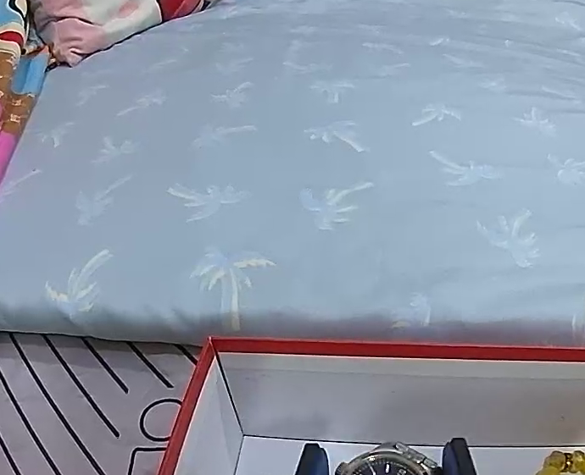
**Estimate depth: the spot at pixel (208, 236).**
approximately 291 mm

**Quick one: depth of the spot at pixel (77, 26)?**
approximately 647 mm

**How far does the spot at pixel (445, 107) lie from the point of view of this shot?**
approximately 420 mm

**Give the depth of the spot at pixel (286, 235) relative to the camera.**
approximately 287 mm

**By what amount is the spot at pixel (571, 26) deeper than the spot at pixel (410, 256)?**
approximately 421 mm

**From the spot at pixel (571, 26), how far is the spot at pixel (286, 235)?**
approximately 673 mm

**Estimate, in the real 3D scene, the distance from the spot at pixel (482, 9) to the spot at pixel (445, 107).**
approximately 426 mm

**how far away is the spot at pixel (77, 26) from the spot at pixel (208, 236)**
approximately 532 mm

